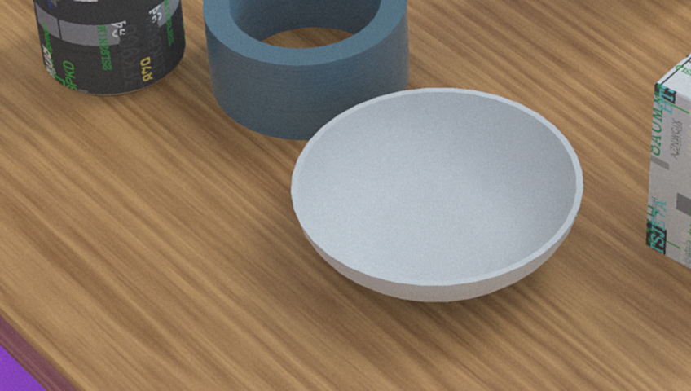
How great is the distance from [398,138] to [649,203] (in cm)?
13.0

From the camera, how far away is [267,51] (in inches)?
44.74

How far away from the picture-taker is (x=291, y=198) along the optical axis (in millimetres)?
1130

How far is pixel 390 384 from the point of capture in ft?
3.408

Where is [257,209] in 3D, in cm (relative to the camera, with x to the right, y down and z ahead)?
(-4.2, 0.7, 112.5)

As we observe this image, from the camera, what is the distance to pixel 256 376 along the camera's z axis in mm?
1046

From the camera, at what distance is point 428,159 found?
1.132 m

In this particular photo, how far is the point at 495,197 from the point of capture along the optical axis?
1118mm

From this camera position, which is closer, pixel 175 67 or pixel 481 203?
pixel 481 203

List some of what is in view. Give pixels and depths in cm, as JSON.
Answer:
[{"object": "bowl", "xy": [437, 193], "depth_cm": 112.2}]

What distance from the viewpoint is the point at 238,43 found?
1.142 meters

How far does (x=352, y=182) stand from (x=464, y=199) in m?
0.054

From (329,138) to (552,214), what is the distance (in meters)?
0.112

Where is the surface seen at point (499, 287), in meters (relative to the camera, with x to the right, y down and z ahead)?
(0.068, 0.041, 1.044)

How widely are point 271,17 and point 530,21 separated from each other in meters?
0.134

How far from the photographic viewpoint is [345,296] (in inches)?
42.52

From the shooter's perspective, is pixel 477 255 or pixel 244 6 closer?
pixel 477 255
